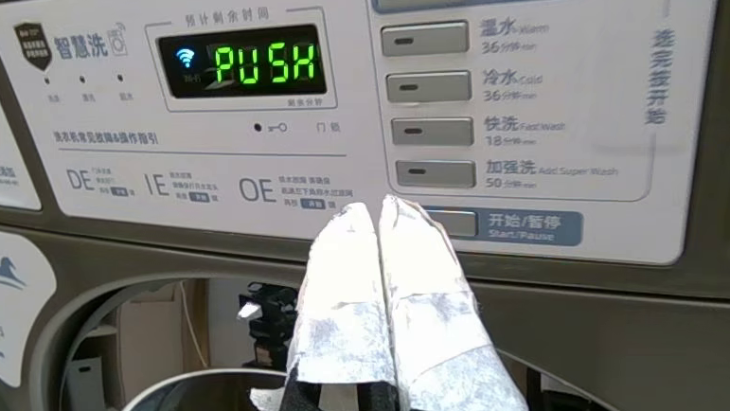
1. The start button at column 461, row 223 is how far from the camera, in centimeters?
around 24.5cm
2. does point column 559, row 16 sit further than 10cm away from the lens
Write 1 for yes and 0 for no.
1
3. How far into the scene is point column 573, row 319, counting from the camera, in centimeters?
around 24.9cm
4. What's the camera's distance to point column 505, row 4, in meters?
around 0.202m
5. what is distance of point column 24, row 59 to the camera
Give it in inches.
around 11.4in
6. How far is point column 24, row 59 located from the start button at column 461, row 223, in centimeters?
around 22.3cm
